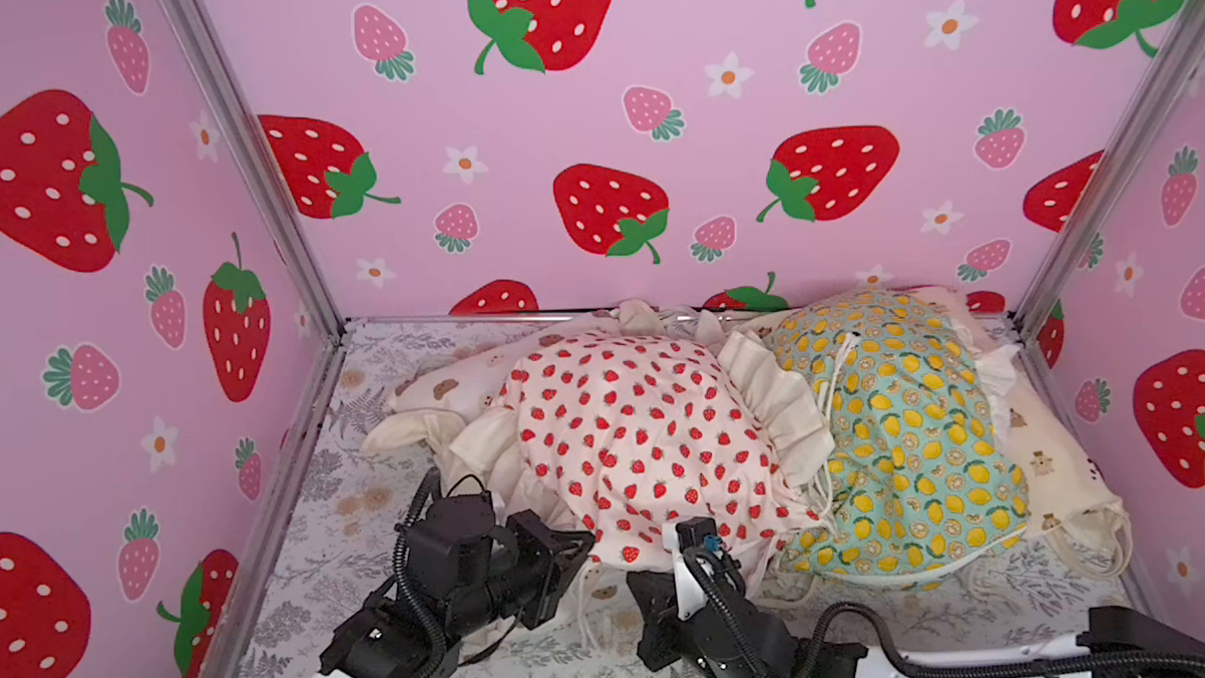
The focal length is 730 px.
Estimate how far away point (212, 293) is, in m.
0.928
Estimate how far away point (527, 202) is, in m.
1.118
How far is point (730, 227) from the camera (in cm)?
116.0
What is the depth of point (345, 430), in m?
1.104
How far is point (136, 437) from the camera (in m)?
0.810
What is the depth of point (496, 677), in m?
0.871
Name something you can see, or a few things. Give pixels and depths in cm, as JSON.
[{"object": "cream animal print pillow", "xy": [1072, 502], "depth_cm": 93.3}]
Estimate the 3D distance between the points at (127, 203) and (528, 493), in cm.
53.4
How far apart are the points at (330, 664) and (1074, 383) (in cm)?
112.1
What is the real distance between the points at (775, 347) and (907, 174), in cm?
32.9
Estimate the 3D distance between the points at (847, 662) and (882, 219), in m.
0.747
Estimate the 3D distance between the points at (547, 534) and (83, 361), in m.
0.490
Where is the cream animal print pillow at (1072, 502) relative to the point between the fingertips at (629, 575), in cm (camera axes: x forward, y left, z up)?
15.3, -56.2, 5.4
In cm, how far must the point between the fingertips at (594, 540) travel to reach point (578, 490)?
5.8
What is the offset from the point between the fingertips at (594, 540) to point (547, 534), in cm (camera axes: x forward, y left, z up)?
-3.7, 4.5, 1.3
